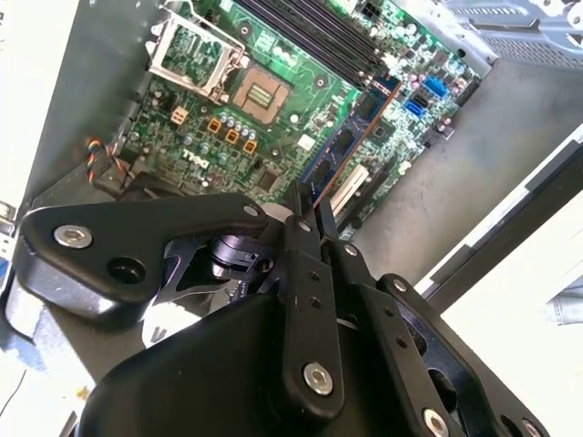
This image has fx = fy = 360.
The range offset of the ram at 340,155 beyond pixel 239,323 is 7.6 cm.
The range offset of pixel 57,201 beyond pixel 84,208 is 17.9 cm.
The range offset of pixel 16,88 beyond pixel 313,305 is 9.3 cm.
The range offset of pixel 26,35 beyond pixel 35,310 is 9.6 cm.
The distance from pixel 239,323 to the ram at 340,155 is 9.5 cm.
